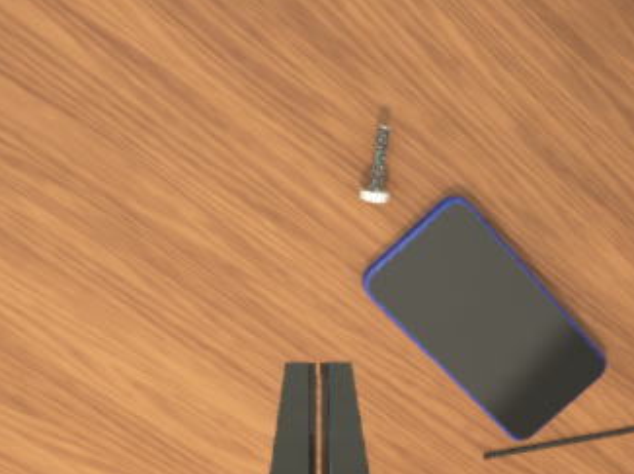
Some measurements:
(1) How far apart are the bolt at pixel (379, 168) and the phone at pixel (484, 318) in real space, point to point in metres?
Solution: 0.104
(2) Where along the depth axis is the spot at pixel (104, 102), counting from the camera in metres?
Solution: 0.315
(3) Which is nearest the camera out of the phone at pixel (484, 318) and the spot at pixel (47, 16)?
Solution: spot at pixel (47, 16)
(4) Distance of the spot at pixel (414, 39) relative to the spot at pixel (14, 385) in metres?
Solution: 0.259
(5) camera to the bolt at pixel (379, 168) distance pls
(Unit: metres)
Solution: 0.337
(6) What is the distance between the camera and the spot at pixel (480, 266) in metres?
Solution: 0.366
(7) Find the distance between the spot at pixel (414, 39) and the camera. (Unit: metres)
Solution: 0.330
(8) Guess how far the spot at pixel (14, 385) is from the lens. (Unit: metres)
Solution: 0.353
